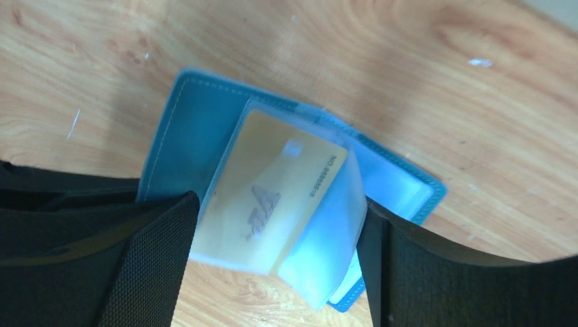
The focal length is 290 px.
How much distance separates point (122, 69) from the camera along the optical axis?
0.170 metres

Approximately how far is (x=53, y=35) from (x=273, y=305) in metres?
0.219

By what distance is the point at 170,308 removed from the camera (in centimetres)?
11.5

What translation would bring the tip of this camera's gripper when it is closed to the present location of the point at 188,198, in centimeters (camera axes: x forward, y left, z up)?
(-1.3, 3.9, 0.2)

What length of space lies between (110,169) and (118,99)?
4.7cm

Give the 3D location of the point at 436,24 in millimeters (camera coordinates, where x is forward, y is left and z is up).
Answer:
(142, -74, 68)

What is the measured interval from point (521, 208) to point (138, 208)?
20.1 cm

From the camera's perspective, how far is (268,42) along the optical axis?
0.510ft

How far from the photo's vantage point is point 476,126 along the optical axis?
0.153 m

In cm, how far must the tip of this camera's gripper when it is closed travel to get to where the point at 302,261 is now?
3.5

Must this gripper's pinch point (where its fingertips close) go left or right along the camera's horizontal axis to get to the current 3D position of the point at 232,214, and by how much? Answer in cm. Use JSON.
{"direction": "left", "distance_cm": 2.1}

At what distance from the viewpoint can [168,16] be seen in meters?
0.158

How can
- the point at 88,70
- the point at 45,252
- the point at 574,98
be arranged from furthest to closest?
the point at 88,70, the point at 574,98, the point at 45,252

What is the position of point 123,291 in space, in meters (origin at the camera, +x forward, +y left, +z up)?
(0.082, 0.046, -0.037)

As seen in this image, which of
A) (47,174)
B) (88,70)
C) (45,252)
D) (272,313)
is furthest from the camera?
(272,313)

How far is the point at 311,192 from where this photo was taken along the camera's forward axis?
14.4 cm

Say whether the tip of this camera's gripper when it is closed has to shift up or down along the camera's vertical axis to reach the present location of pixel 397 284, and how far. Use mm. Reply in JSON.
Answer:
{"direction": "down", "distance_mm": 18}

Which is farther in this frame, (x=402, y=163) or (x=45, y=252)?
(x=402, y=163)

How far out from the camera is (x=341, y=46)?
15.1cm

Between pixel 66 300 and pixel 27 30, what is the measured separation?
0.187 m

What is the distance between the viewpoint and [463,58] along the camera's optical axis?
14.5cm

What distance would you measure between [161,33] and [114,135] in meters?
0.070

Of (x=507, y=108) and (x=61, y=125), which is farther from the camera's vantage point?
(x=61, y=125)

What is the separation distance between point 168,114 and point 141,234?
1.92 inches

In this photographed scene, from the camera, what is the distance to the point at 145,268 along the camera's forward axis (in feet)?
0.310

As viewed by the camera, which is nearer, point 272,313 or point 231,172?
point 231,172

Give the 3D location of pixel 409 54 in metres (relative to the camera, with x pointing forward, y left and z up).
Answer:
(0.148, -0.063, 0.054)
